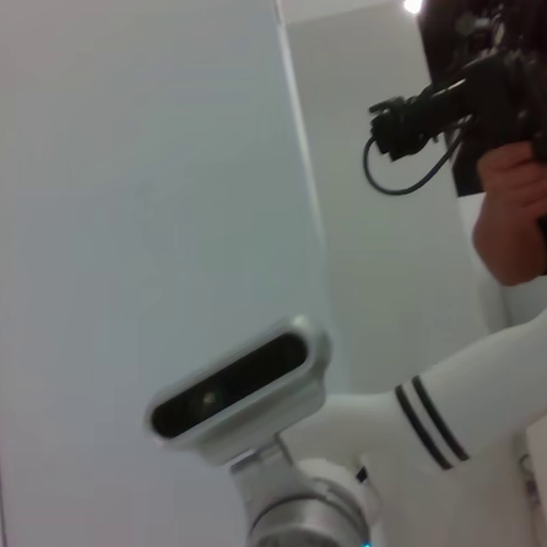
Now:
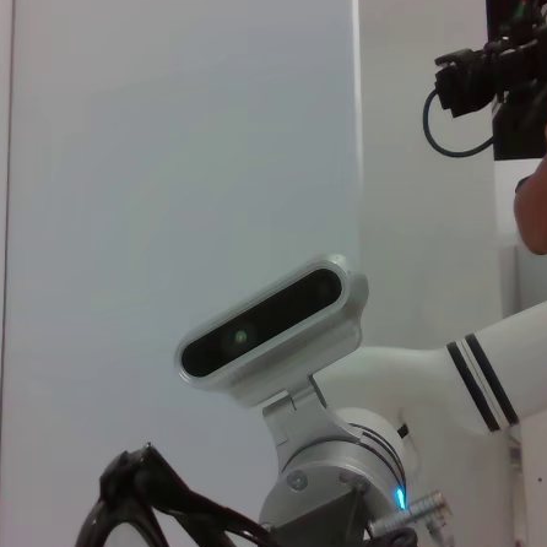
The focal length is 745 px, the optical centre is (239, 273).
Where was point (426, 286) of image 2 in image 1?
[413, 331]
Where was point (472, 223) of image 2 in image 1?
[448, 263]
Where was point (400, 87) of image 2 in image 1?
[356, 143]
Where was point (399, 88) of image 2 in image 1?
[355, 144]
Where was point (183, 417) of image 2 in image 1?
[183, 510]
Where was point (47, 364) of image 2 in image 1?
[41, 477]
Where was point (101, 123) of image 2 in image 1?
[65, 230]
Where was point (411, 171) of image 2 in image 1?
[380, 221]
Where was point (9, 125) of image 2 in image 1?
out of view
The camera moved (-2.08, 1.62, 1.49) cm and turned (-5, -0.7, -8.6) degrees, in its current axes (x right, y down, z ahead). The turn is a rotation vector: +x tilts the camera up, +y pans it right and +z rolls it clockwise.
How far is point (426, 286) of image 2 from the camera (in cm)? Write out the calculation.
Same point in image 1: (413, 331)
Lens distortion: small
Without the rotation = (413, 331) rotated by (5, 0.7, 8.6) degrees = (416, 292)
Disparity in x = 416 - 426 = -10 px
Pixels from centre = 416 - 239 = 177 px
Depth = (focal length * move right - pixels from centre * move ahead) / disparity = (745 * (-2.08) - 177 * 1.49) / (-10) = (-1549.6 - 263.73) / (-10) = -1813.33 / (-10) = 181.3 cm
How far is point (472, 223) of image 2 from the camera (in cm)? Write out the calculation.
Same point in image 1: (448, 263)
Lens distortion: small
Without the rotation = (448, 263) rotated by (5, 0.7, 8.6) degrees = (463, 230)
Disparity in x = 463 - 472 = -9 px, too small to triangulate
Depth by eye ≈ 186.7 cm
